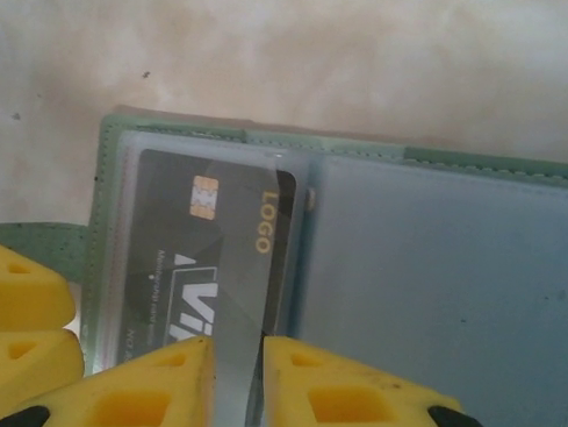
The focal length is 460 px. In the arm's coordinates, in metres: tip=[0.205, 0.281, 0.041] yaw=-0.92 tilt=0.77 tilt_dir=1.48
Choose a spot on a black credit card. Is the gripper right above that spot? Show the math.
Black credit card: pixel (209, 220)
Where the gripper would land: (292, 332)
Error right in the picture: about -0.024 m
Error up in the picture: about 0.027 m
Picture right, in the arm's axes = (cos(yaw), sin(yaw)) = (cos(-0.92), sin(-0.92)) = (0.606, -0.796)
Picture up, in the arm's axes = (-sin(yaw), cos(yaw)) = (0.796, 0.606)
Move = error right * picture right + error up * picture up = -0.024 * (0.606, -0.796) + 0.027 * (0.796, 0.606) = (0.007, 0.035) m
Goal = tip + move = (0.205, 0.281) + (0.007, 0.035) = (0.212, 0.316) m
Distance to move = sqrt(0.007^2 + 0.035^2) = 0.036 m
Lined up (within 0.02 m)? 0.036 >= 0.02, so no
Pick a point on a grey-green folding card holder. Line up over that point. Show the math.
Grey-green folding card holder: pixel (452, 268)
Where the gripper would land: (292, 332)
Error right in the picture: about 0.037 m
Error up in the picture: about 0.019 m
Picture right, in the arm's axes = (cos(yaw), sin(yaw)) = (cos(-0.92), sin(-0.92)) = (0.606, -0.796)
Picture up, in the arm's axes = (-sin(yaw), cos(yaw)) = (0.796, 0.606)
Move = error right * picture right + error up * picture up = 0.037 * (0.606, -0.796) + 0.019 * (0.796, 0.606) = (0.038, -0.018) m
Goal = tip + move = (0.205, 0.281) + (0.038, -0.018) = (0.243, 0.263) m
Distance to move = sqrt(0.038^2 + (-0.018)^2) = 0.042 m
Lined up already (within 0.02 m)? 0.042 >= 0.02, so no
